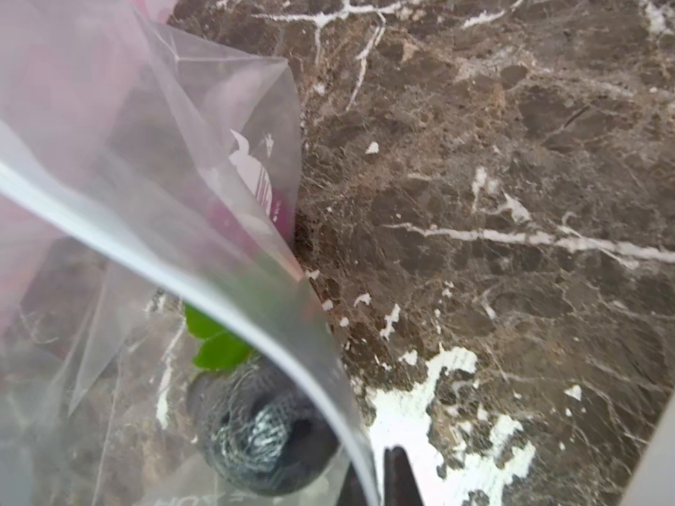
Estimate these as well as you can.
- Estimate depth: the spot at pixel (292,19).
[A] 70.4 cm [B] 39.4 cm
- B
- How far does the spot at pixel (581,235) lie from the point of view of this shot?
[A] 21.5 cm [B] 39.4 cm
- A
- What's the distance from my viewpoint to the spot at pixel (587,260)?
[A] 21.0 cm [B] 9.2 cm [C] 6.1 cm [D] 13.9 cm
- A
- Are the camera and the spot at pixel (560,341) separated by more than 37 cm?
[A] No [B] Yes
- A
